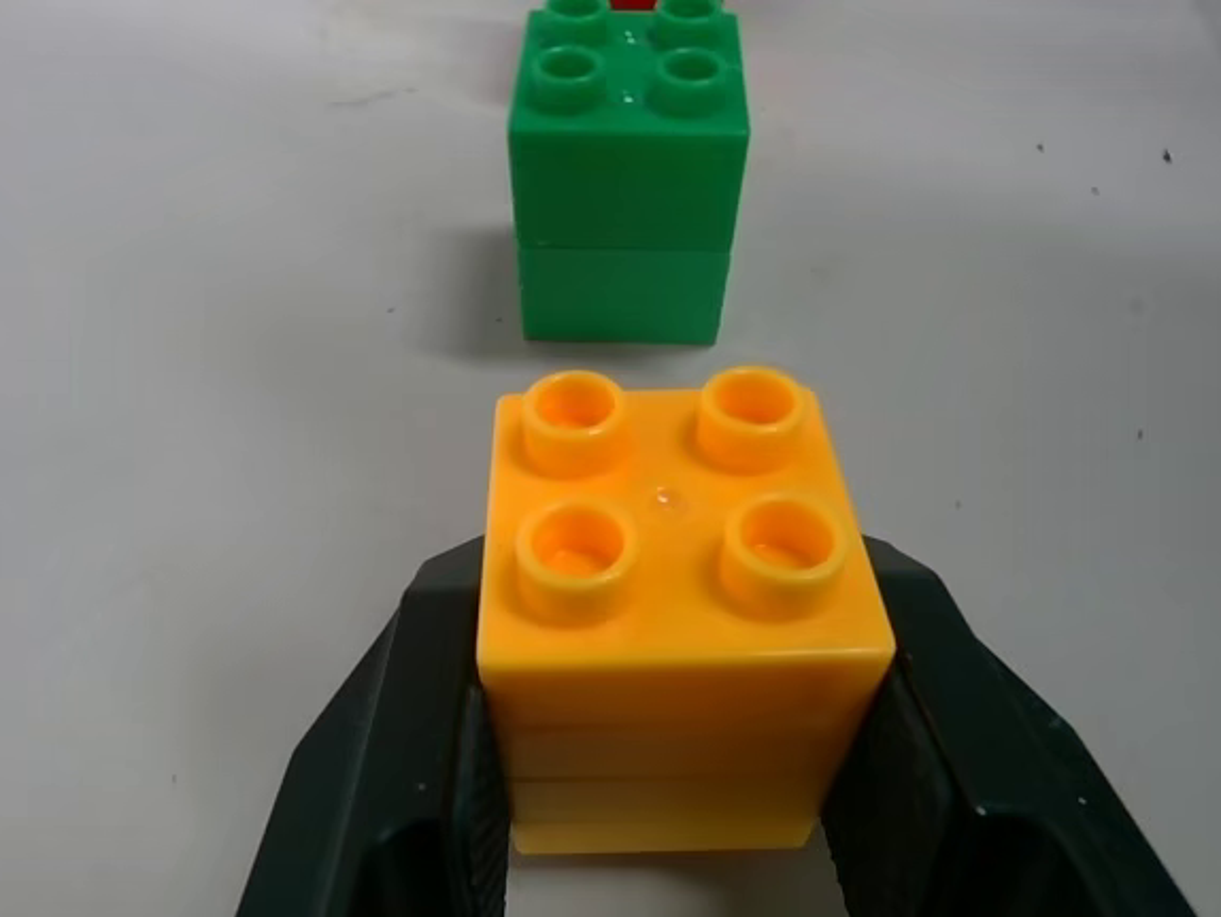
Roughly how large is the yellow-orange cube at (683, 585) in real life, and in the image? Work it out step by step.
Physical span ≈ 4.5 cm
Opposite edges: (679, 389), (690, 849)
Span in pixels = sqrt((690 - 679)^2 + (849 - 389)^2) = 460 px
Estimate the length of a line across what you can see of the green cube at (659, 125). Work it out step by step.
Physical span ≈ 3.0 cm
Opposite edges: (509, 125), (747, 125)
Span in pixels = 747 - 509 = 238 px
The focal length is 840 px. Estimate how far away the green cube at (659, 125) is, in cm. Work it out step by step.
Depth = focal length * physical span / span in pixels = 840 * 3.0 / 238 = 10.6 cm
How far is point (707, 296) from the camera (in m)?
0.126
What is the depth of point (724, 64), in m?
0.108
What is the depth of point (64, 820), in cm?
9.4
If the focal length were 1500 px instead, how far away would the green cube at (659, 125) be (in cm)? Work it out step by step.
Depth = focal length * physical span / span in pixels = 1500 * 3.0 / 238 = 18.9 cm
